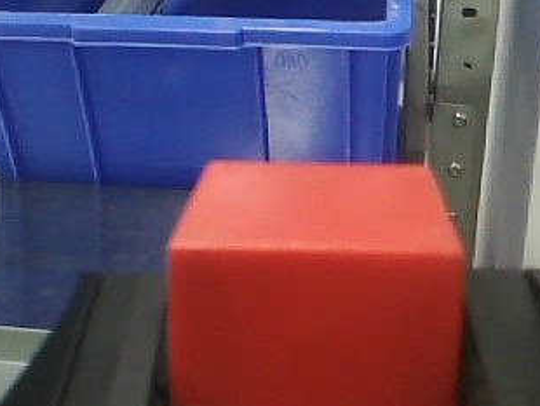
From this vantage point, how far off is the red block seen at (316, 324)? Its depth is about 9.5 cm.
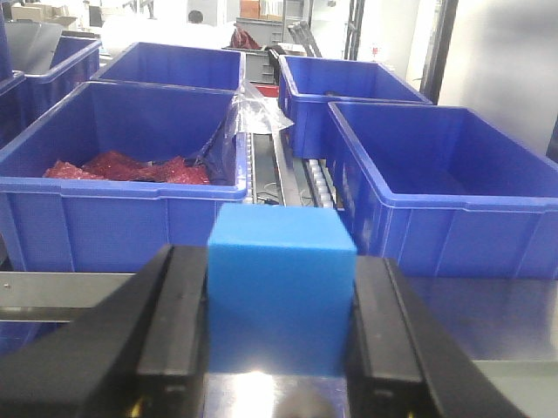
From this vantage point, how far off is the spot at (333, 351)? Its depth is about 10.5 cm.
